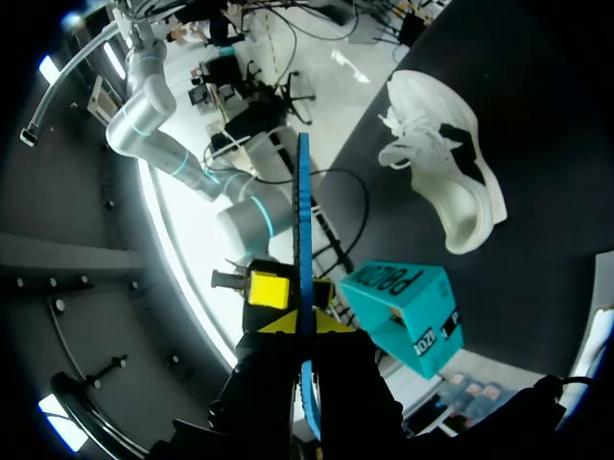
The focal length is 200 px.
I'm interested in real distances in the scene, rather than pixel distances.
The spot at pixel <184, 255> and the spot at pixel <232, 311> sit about 1.2 m from each other.
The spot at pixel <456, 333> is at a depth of 0.4 m.
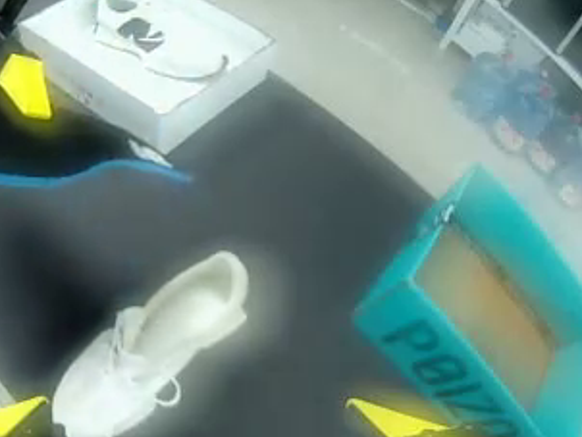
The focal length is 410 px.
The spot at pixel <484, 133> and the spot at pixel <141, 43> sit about 2.2 m from each other.
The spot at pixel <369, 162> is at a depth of 0.7 m.
